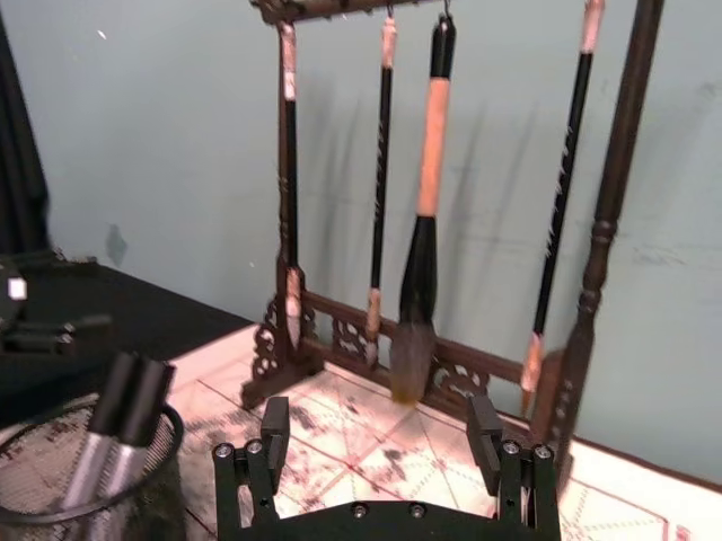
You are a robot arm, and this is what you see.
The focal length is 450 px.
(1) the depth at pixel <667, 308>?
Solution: Approx. 33.1 cm
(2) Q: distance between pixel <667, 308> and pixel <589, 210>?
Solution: Approx. 9.3 cm
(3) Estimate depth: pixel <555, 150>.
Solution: Approx. 35.2 cm
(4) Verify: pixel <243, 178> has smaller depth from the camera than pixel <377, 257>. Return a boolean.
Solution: False
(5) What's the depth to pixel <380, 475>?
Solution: Approx. 33.5 cm
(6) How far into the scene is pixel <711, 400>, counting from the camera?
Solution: Approx. 32.7 cm
